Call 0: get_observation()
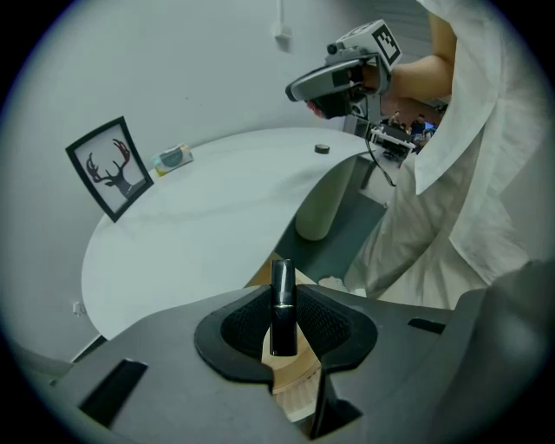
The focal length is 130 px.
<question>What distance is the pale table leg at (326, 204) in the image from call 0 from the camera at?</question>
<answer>73.3 cm</answer>
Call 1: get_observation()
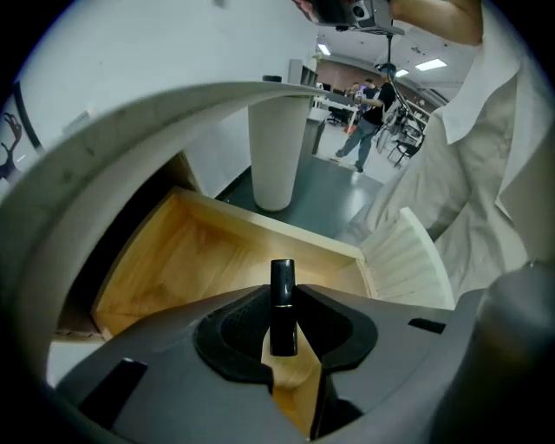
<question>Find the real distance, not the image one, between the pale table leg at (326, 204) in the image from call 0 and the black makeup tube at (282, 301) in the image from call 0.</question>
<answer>70.6 cm</answer>
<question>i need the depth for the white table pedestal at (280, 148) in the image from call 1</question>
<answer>55.4 cm</answer>
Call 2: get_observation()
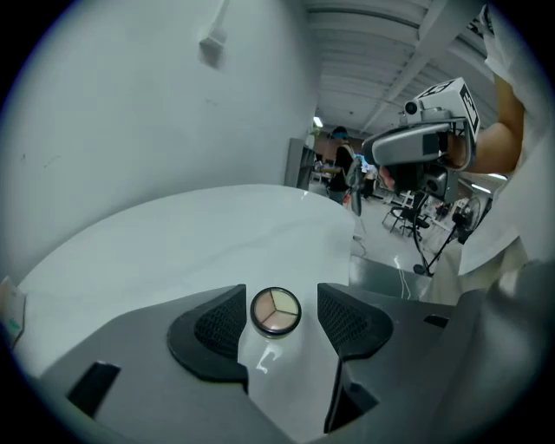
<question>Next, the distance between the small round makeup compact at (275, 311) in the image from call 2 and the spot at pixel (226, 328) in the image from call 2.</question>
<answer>5.9 cm</answer>
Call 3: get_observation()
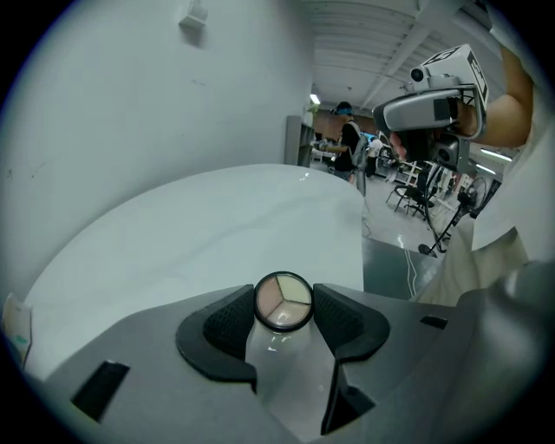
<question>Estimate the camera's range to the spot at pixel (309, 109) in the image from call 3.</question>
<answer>138.4 cm</answer>
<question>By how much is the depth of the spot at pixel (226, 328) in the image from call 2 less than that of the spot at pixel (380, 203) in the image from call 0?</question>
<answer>141.9 cm</answer>
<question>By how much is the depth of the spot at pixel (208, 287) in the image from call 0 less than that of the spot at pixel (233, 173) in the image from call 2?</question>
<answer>51.2 cm</answer>
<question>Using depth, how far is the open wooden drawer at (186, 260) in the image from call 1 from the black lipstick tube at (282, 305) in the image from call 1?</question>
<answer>19.8 cm</answer>
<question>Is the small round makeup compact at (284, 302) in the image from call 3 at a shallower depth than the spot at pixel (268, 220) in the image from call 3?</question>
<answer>Yes</answer>
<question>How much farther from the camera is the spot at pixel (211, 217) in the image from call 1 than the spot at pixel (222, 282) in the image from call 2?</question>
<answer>3.7 cm</answer>
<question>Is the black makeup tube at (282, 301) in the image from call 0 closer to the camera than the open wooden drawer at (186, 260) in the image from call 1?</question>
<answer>Yes</answer>
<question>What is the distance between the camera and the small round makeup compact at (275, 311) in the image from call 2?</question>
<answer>10.7 cm</answer>
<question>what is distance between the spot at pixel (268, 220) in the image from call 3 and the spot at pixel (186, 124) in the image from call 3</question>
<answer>46.3 cm</answer>
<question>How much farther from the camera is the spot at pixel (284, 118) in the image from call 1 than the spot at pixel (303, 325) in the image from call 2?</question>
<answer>33.2 cm</answer>
